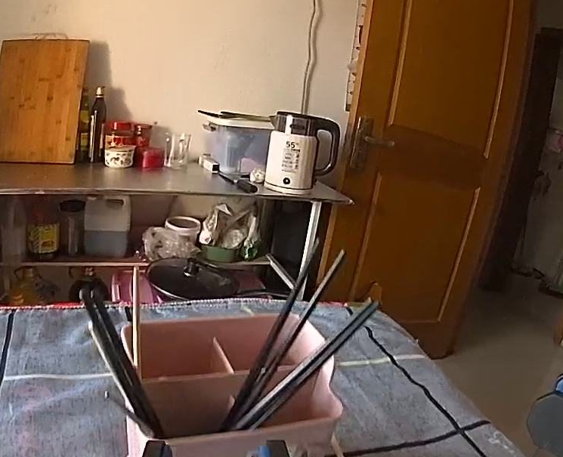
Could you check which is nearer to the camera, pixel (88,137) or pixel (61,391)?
pixel (61,391)
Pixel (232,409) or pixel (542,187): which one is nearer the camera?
pixel (232,409)
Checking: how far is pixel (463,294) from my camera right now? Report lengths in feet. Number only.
6.5
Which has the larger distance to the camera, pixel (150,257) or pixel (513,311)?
pixel (513,311)
